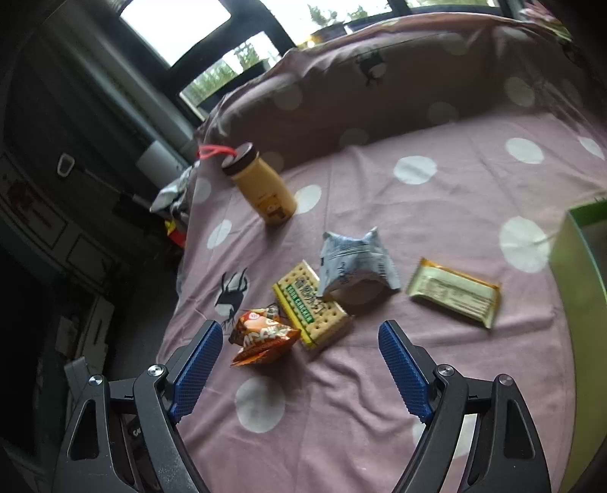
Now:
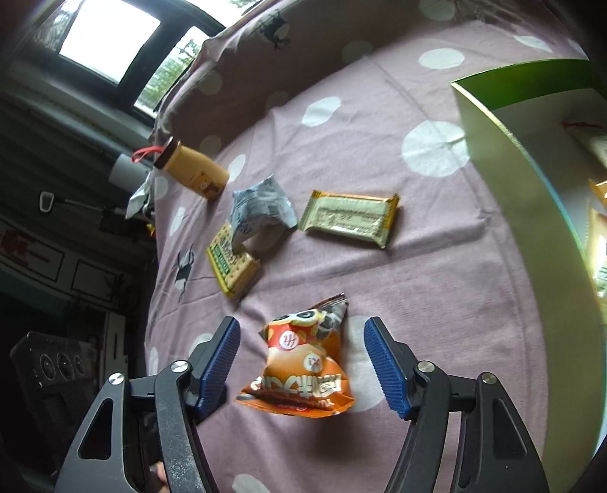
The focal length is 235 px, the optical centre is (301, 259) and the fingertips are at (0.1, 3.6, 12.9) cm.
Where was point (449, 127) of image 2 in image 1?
[535, 228]
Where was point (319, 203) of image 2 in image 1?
[430, 273]
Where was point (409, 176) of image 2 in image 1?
[505, 266]
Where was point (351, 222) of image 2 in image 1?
[463, 300]
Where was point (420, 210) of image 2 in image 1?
[513, 299]
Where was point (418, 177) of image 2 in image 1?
[512, 269]
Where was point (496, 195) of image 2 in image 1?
[562, 295]
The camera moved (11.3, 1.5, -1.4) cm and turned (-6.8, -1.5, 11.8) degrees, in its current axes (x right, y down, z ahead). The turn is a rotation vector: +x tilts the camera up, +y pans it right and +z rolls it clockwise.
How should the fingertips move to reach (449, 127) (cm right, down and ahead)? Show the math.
In image 1: (535, 228)
Lens distortion: too large to triangulate
Depth ≈ 15.8 cm
Right of the camera ≈ 13.6 cm
Down from the camera ≈ -12.1 cm
Offset = (right, down, depth) - fingertips = (13.6, -12.1, 15.8) - (0.1, 3.6, 12.9) = (13.5, -15.7, 2.9) cm
Between the fingers? no
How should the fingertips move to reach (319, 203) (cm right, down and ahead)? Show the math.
In image 1: (430, 273)
Lens distortion: too large to triangulate
Depth ≈ 21.7 cm
Right of the camera = (x - centre x) * depth / focal length = (319 - 301) * 21.7 / 235 = 1.7 cm
Down from the camera = (y - centre y) * depth / focal length = (203 - 259) * 21.7 / 235 = -5.2 cm
Offset = (right, down, depth) - fingertips = (1.7, -5.2, 21.7) - (0.1, 3.6, 12.9) = (1.6, -8.8, 8.8) cm
Between the fingers? no
